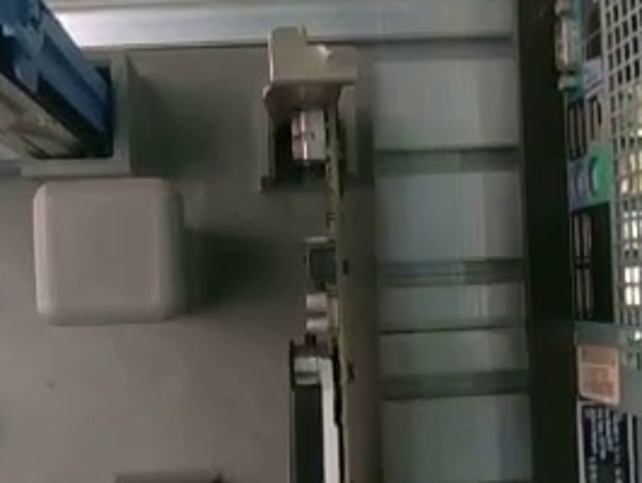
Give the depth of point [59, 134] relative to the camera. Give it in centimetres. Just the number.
26.2
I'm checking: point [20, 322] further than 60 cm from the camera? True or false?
false
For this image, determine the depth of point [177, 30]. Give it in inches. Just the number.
13.4
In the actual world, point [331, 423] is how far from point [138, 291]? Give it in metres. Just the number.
0.085
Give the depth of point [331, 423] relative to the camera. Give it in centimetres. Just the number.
25.3
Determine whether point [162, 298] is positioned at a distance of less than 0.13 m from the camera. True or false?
false
